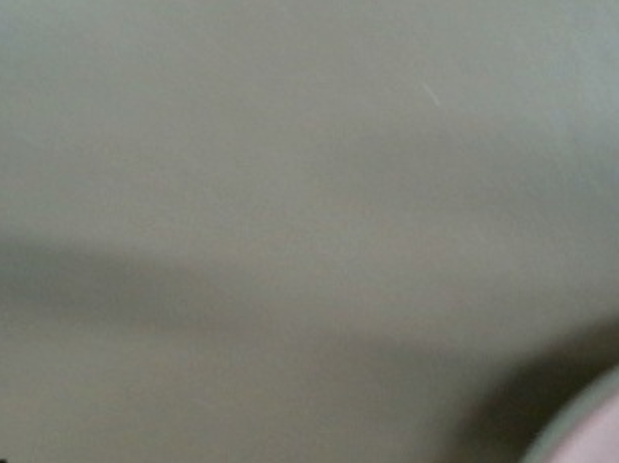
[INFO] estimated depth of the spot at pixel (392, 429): 304 mm
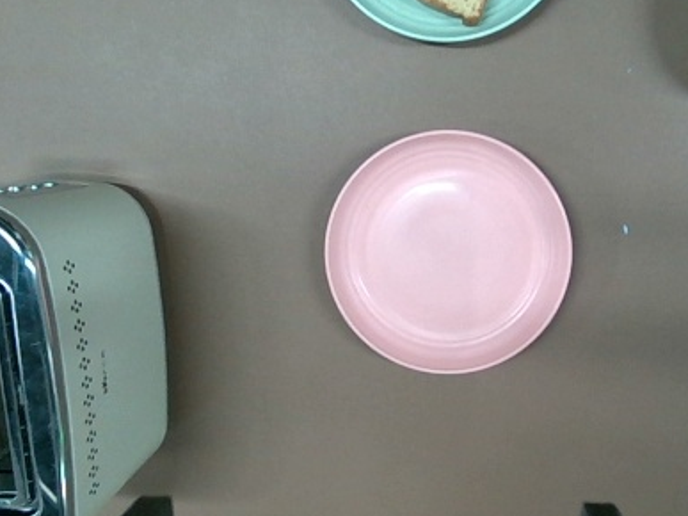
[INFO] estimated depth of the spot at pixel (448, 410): 595 mm
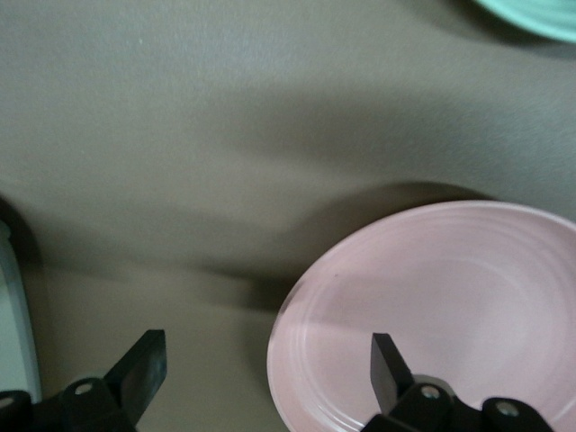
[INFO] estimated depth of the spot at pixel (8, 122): 179 mm
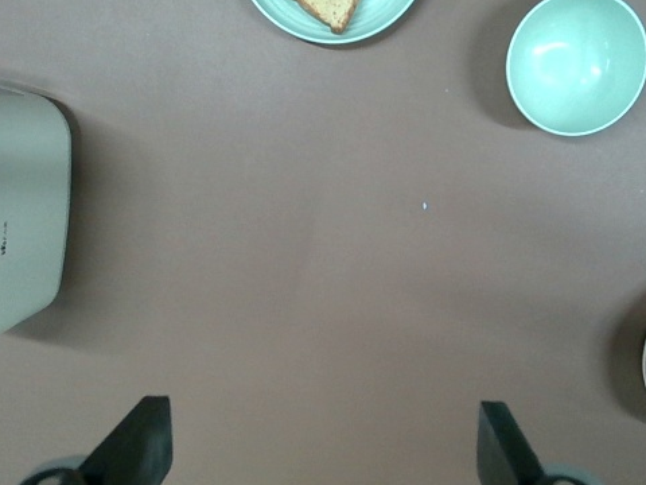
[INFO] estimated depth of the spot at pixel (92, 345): 647 mm
